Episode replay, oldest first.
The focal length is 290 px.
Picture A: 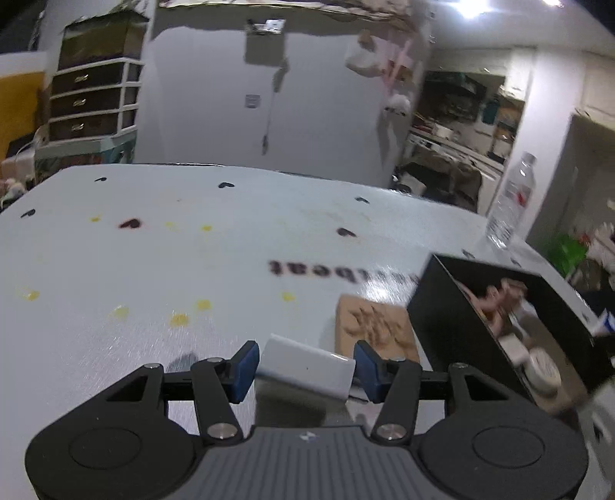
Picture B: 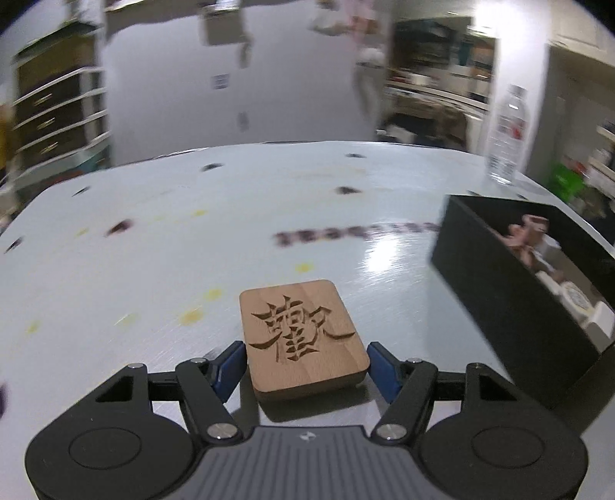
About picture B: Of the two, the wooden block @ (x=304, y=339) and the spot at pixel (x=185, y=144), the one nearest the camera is the wooden block @ (x=304, y=339).
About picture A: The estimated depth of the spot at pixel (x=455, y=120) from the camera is 2.590 metres.
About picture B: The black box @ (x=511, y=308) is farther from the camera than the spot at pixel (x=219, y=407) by 0.083 metres.
